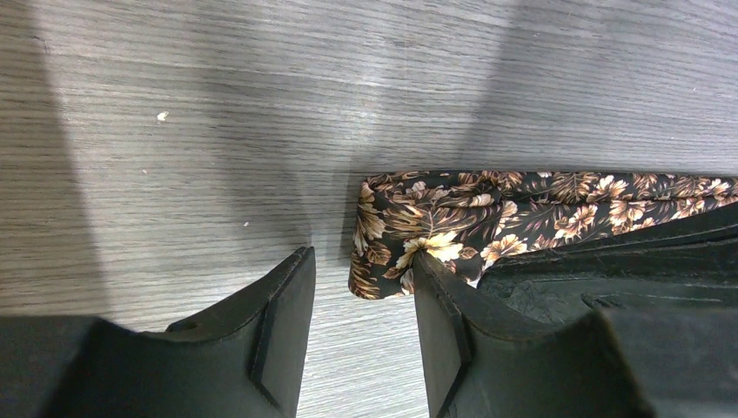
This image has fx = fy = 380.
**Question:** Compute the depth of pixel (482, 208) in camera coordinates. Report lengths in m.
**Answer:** approximately 0.161 meters

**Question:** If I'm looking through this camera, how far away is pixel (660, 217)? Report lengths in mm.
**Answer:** approximately 218 millimeters

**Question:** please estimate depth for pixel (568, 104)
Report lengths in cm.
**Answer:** approximately 16.3 centimeters

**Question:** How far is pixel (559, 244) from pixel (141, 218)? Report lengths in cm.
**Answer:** approximately 19.0 centimeters

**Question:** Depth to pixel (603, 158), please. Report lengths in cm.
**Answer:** approximately 18.9 centimeters

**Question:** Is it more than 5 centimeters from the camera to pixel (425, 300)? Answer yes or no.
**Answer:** yes

